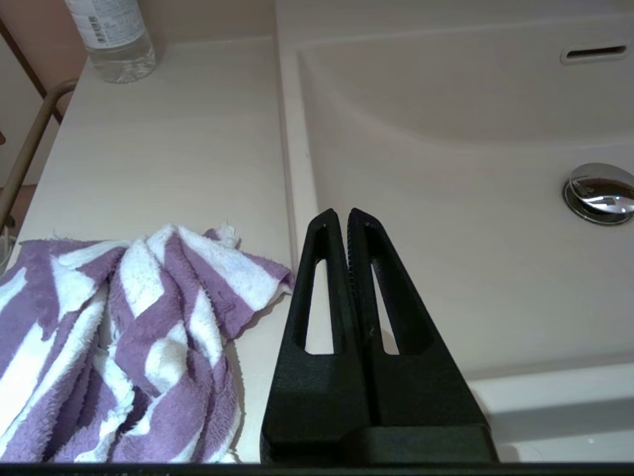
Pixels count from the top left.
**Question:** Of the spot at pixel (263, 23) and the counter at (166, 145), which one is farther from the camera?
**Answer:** spot at pixel (263, 23)

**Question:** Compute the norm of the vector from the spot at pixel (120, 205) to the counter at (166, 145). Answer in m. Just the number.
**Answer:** 0.079

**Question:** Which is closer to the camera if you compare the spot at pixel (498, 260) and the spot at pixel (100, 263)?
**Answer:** spot at pixel (100, 263)

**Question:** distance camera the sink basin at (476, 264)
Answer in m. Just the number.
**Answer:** 0.371

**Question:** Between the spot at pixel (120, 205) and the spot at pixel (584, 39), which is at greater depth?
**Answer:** spot at pixel (584, 39)

